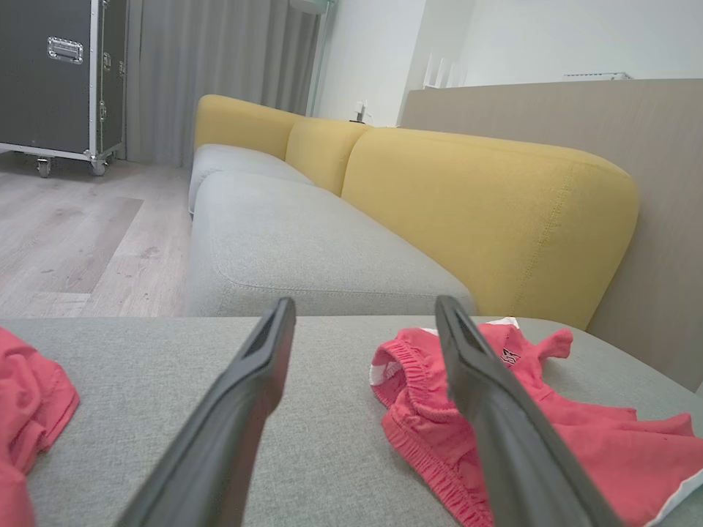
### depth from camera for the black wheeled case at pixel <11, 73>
approximately 180cm

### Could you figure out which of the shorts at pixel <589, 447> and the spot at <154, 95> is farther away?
the spot at <154, 95>

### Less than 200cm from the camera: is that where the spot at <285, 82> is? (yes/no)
no

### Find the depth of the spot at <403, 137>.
approximately 129cm

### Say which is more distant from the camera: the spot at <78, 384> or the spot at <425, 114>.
the spot at <425, 114>

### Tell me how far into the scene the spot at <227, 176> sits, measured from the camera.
approximately 135cm

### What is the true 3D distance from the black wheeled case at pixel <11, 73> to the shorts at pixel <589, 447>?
approximately 269cm

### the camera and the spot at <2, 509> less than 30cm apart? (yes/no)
yes

